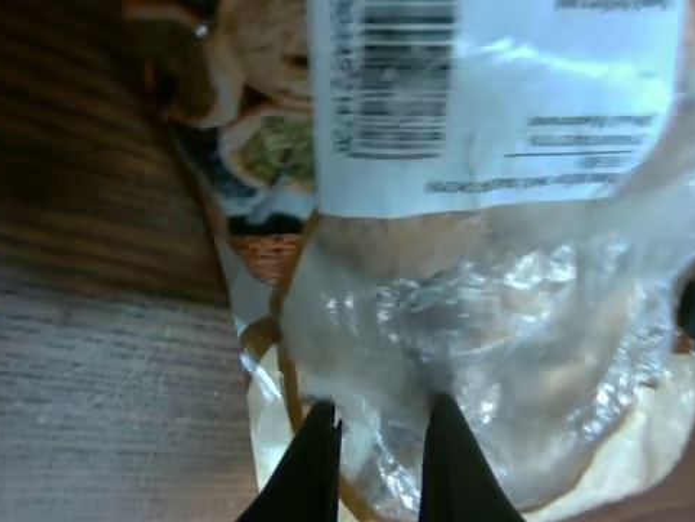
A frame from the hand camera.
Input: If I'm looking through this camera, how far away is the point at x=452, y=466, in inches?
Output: About 2.5 inches from the camera.
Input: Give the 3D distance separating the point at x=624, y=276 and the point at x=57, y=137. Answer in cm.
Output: My estimate is 11.2 centimeters.
